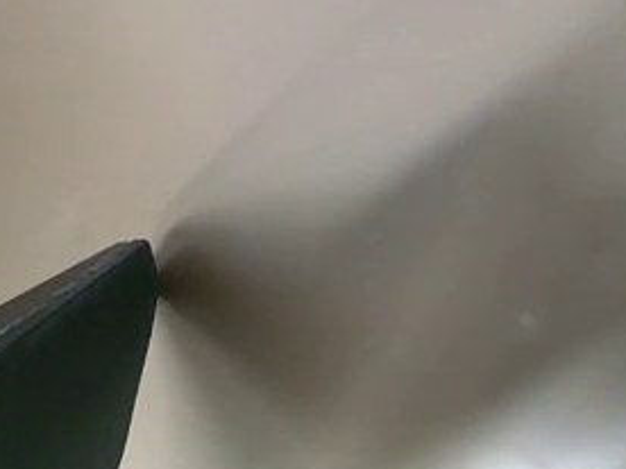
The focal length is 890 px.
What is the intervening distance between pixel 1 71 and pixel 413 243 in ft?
0.309

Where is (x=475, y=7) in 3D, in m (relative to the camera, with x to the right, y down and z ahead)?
(0.021, -0.029, 0.112)

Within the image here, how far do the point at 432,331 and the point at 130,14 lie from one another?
7.5 cm

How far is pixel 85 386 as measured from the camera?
0.405 ft

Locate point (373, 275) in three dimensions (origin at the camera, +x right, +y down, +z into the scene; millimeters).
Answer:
(8, 5, 121)

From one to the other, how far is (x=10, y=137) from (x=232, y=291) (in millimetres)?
61

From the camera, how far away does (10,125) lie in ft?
0.551

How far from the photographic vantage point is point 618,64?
102mm

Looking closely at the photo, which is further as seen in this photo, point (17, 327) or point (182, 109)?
point (182, 109)

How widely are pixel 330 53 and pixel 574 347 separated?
53mm

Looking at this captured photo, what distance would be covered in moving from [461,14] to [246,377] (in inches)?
2.40

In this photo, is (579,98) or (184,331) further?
(184,331)

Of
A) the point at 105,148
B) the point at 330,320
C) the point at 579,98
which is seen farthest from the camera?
the point at 105,148

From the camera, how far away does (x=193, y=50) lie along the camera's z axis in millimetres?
140

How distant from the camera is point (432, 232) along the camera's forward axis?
0.115 metres

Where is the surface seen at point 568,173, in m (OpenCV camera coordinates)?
(0.031, -0.007, 0.105)

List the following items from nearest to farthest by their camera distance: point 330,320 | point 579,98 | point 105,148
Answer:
1. point 579,98
2. point 330,320
3. point 105,148

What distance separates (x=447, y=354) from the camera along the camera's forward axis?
11.4cm

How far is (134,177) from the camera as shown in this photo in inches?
5.83

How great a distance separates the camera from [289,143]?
129 mm

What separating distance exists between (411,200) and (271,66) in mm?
31

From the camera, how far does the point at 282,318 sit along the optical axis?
0.130 meters

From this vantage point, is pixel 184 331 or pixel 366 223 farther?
pixel 184 331
